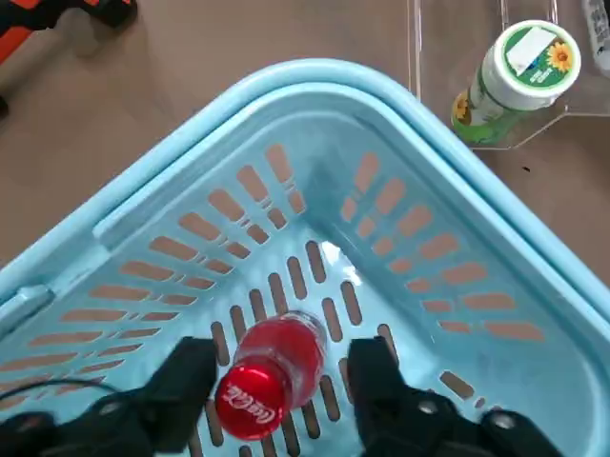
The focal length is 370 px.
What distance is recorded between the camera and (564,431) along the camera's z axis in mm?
161

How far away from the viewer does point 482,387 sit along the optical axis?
231mm

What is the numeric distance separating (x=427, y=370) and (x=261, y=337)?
187 mm

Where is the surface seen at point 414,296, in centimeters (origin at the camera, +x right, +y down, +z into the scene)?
(8.5, 5.1, 29.5)

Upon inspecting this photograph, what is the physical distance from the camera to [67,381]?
247mm

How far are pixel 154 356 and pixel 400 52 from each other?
0.365m

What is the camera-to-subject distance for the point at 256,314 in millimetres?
323

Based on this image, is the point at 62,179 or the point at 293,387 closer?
the point at 293,387

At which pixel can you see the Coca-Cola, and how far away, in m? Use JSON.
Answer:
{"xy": [273, 377], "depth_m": 0.136}

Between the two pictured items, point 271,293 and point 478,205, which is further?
point 271,293

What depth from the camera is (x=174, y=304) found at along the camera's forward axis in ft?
0.926

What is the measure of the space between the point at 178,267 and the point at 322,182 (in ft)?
0.366

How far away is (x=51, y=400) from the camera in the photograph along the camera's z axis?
251 mm

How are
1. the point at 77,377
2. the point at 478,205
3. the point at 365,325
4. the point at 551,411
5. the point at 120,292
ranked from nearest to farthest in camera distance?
the point at 478,205 → the point at 551,411 → the point at 120,292 → the point at 77,377 → the point at 365,325

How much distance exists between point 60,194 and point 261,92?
29.1 cm

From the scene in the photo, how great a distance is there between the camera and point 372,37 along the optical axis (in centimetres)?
36.4

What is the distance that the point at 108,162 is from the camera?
356 millimetres

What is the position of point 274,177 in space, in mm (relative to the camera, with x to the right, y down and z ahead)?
(-20, -33, 220)
